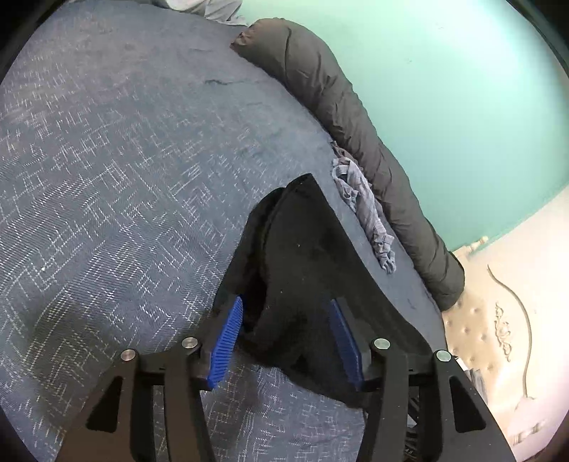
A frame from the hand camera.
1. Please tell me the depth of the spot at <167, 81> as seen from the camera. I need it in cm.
about 18.5 centimeters
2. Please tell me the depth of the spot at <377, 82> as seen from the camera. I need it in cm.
about 73.3 centimeters
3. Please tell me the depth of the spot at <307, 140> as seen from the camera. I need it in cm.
about 49.2 centimeters
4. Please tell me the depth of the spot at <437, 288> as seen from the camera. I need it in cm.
about 100.3 centimeters
